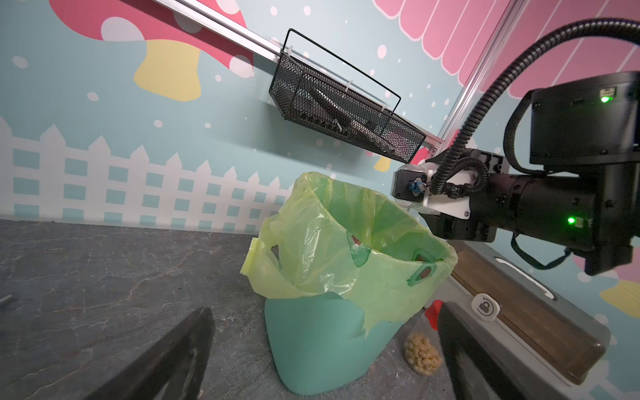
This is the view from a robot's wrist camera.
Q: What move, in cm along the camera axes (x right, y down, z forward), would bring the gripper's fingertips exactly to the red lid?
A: 21.5, 16.7, 34.5
